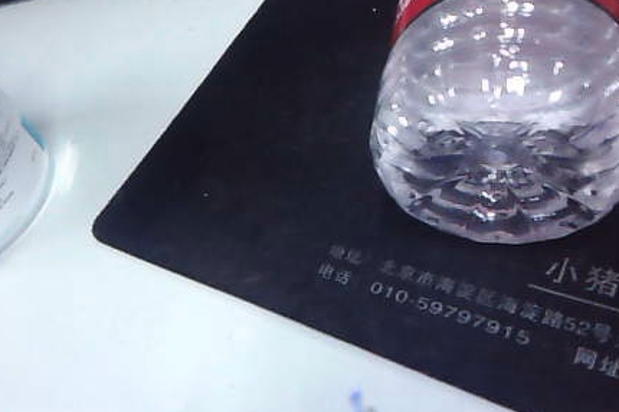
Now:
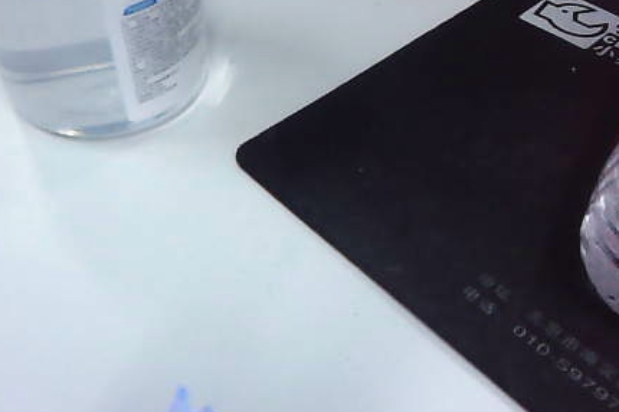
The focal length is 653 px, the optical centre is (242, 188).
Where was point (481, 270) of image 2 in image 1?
[331, 243]
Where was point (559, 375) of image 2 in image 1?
[421, 315]
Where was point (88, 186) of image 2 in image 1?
out of view
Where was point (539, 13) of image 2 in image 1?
out of view
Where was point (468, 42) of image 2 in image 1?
[277, 27]
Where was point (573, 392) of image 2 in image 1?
[438, 326]
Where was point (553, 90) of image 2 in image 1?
[361, 38]
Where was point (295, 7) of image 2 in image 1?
[120, 64]
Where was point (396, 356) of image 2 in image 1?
[273, 362]
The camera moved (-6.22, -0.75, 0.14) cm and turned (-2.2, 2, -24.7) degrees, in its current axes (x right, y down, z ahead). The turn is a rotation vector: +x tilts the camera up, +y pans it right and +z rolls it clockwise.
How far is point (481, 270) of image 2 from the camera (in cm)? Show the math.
Match in image 1: (331, 243)
Lens distortion: small
Corrected for the turn = (331, 243) rotated by (2.2, -2, 24.7) degrees = (283, 246)
Parallax in x = 283 - 481 = -198 px
Pixels from centre = 283 - 242 = 41 px
Depth = (focal length * move right - pixels from centre * move ahead) / parallax = (653 * (-6.22) - 41 * 0.14) / (-198) = (-4061.66 - 5.74) / (-198) = -4067.4 / (-198) = 20.5 cm
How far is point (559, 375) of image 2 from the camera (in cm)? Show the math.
Match in image 1: (421, 315)
Lens distortion: small
Corrected for the turn = (421, 315) rotated by (2.2, -2, 24.7) degrees = (333, 346)
Parallax in x = 333 - 559 = -226 px
Pixels from centre = 333 - 242 = 91 px
Depth = (focal length * move right - pixels from centre * move ahead) / parallax = (653 * (-6.22) - 91 * 0.14) / (-226) = (-4061.66 - 12.74) / (-226) = -4074.4 / (-226) = 18.0 cm
